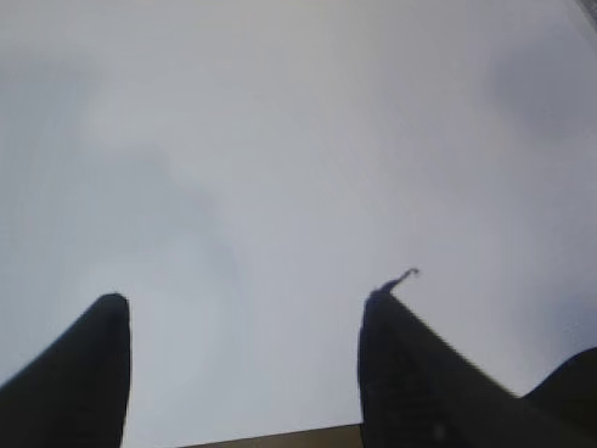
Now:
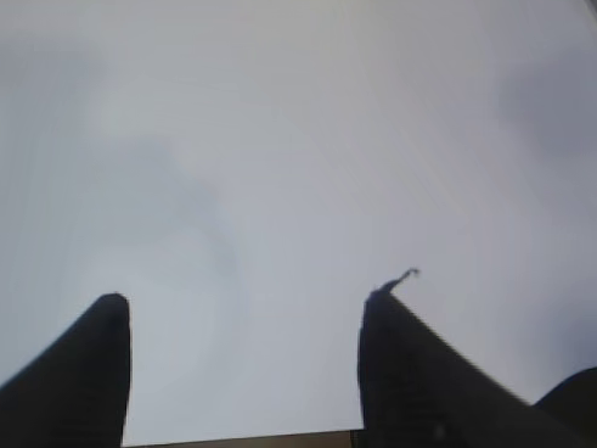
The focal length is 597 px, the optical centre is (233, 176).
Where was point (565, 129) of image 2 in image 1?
[551, 112]
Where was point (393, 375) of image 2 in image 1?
on the gripper
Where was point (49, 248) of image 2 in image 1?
[43, 260]
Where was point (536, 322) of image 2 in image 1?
[532, 306]
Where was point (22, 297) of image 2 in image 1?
[19, 310]
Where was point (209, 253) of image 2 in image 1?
[203, 256]
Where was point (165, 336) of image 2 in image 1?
[164, 341]
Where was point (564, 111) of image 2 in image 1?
[549, 94]
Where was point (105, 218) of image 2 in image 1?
[97, 226]
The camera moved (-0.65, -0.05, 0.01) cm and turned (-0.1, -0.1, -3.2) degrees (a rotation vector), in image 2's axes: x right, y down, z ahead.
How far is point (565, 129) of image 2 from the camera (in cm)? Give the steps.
Match in image 1: (551, 112)
Lens distortion: small
Corrected for the turn = (551, 112) rotated by (0.1, 0.1, 3.2) degrees = (556, 129)
Disparity in x = 556 - 565 = -9 px, too small to triangulate
Depth ≈ 37.7 cm
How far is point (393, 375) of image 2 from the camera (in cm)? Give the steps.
Match in image 1: it moves with the camera, so can't triangulate
Depth ≈ 9.8 cm
